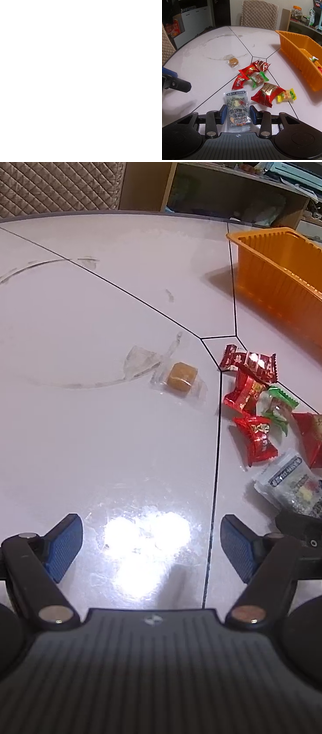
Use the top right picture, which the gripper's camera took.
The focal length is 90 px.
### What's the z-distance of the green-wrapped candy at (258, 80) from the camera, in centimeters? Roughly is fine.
20 cm

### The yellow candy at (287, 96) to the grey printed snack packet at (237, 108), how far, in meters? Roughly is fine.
0.11 m

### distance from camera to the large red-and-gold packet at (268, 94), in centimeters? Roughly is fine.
15 cm

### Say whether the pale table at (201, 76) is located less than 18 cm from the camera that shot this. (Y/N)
N

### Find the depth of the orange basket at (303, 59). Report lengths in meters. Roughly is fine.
0.21 m

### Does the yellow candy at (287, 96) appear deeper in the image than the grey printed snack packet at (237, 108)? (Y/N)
Y

